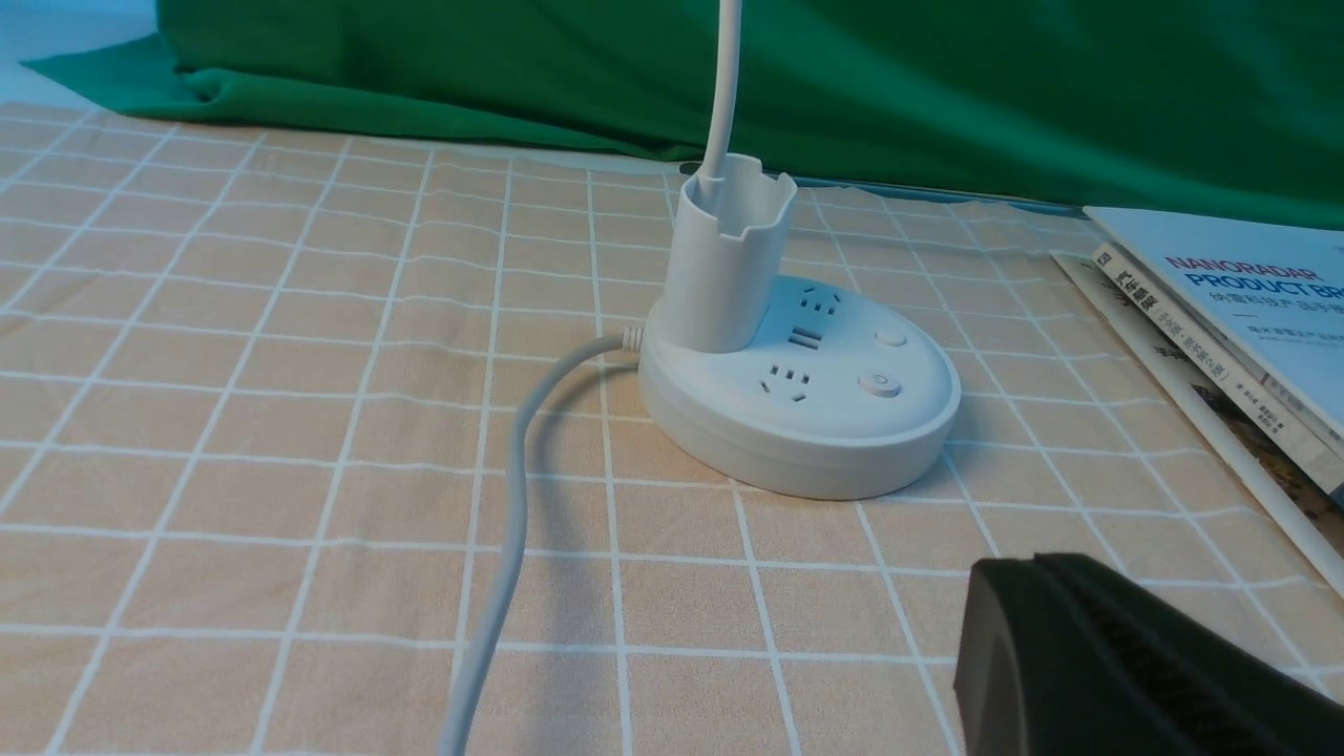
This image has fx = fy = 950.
<question>What width must the gripper clear to close on the pen-holder cup? Use a full sentence.</question>
<answer>The breadth of the pen-holder cup is about 4.1cm.</answer>
<question>how long is the thing, the pen-holder cup
Use a full sentence.</question>
<answer>Judging from the image, the pen-holder cup is about 7.6cm long.</answer>
<question>Find the distance between the round power button at column 878, row 385 and the pen-holder cup at column 725, row 252. Use a full sentence.</question>
<answer>The direct distance between the round power button and the pen-holder cup works out to 8.0cm.</answer>
<question>What depth does the camera see the round power button at? Use a full sentence.</question>
<answer>The camera sees the round power button at a depth of 36.5cm.</answer>
